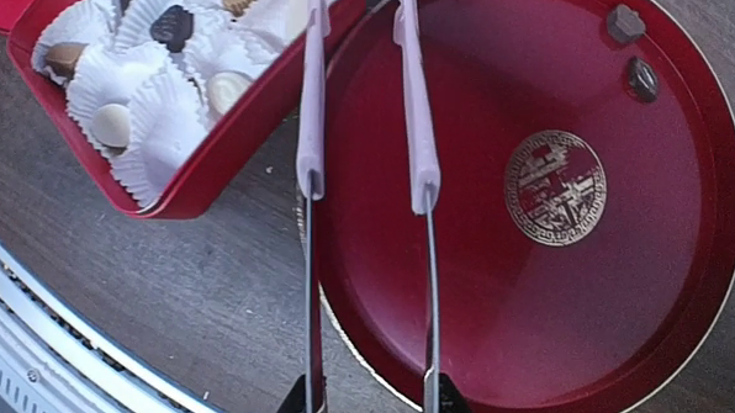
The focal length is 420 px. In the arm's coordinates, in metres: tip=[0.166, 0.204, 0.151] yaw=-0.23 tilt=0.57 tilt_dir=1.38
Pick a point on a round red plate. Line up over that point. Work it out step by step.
Round red plate: at (590, 211)
Going straight down, the gripper lands at: (380, 302)
Offset right in the image ~ 0.132 m
Offset up in the image ~ 0.046 m
Image right, in the arm's axes = (cos(yaw), sin(yaw)) = (cos(-0.23), sin(-0.23)) = (0.974, -0.228)
Image up, in the arm's axes = (-sin(yaw), cos(yaw)) = (0.228, 0.974)
Move = offset right * image right + offset up * image up = 0.132 * (0.974, -0.228) + 0.046 * (0.228, 0.974) = (0.139, 0.015) m
Target = tip + move = (0.166, 0.204) + (0.139, 0.015) = (0.305, 0.219) m
Length of the move = sqrt(0.139**2 + 0.015**2) = 0.140 m
Lined up before moving (within 0.02 m)? 0.140 >= 0.02, so no
